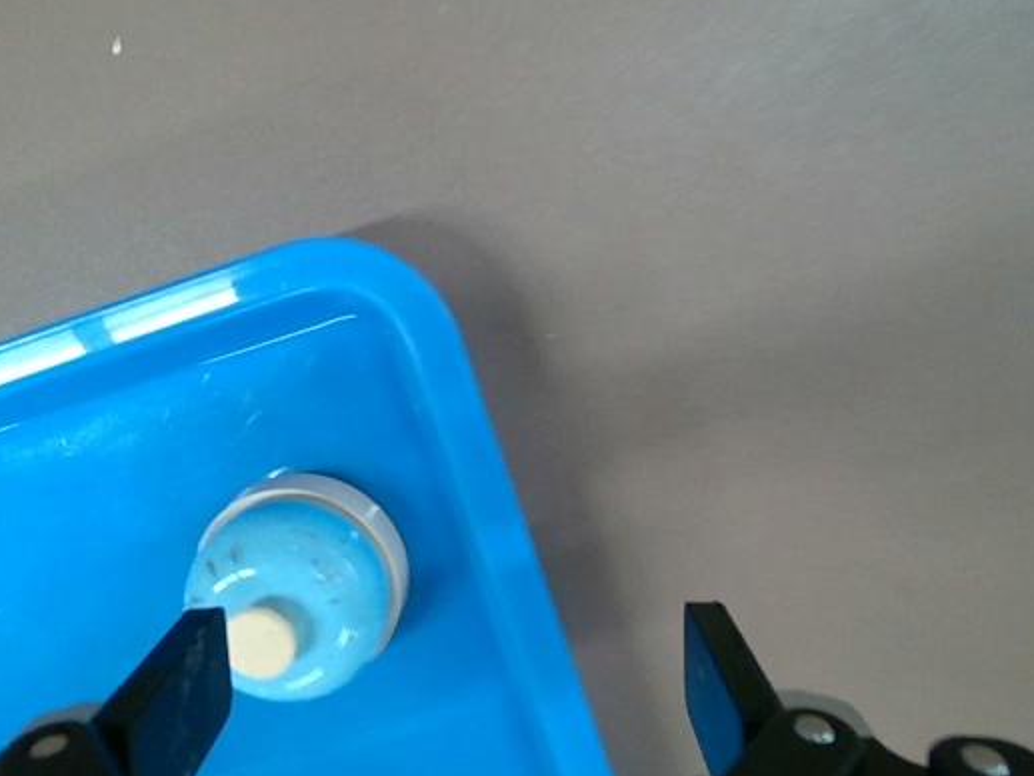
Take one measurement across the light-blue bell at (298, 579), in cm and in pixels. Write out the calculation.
True size ≈ 6.1 cm
Endpoints: (244, 493), (356, 673)
Size in pixels = √((356 − 244)² + (673 − 493)²) = 212 px
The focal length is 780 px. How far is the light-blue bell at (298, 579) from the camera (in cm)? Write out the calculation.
Depth = focal length × true size ÷ size in pixels = 780 × 6.1 ÷ 212 = 22.4 cm
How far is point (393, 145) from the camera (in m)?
0.226
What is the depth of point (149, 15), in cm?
22.5
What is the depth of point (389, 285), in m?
0.200
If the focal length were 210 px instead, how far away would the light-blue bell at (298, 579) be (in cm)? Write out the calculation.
Depth = focal length × true size ÷ size in pixels = 210 × 6.1 ÷ 212 = 6.0 cm
